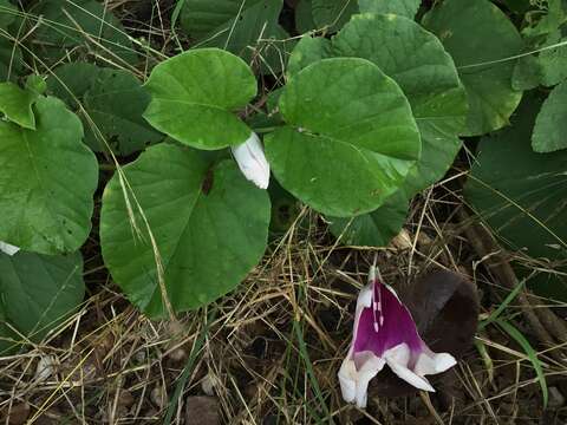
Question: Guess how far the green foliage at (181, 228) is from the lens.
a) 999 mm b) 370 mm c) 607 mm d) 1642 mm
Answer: c) 607 mm

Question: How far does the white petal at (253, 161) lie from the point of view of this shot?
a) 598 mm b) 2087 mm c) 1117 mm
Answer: a) 598 mm

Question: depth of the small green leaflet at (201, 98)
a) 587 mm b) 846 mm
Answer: a) 587 mm

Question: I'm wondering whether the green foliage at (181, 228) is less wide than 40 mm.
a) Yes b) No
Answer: b) No

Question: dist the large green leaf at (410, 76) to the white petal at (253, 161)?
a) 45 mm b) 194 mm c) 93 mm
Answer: c) 93 mm

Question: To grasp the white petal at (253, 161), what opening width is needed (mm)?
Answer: 14 mm.

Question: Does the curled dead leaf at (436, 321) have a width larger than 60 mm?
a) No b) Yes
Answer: a) No

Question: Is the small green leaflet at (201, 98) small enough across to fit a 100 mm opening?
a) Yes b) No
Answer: a) Yes

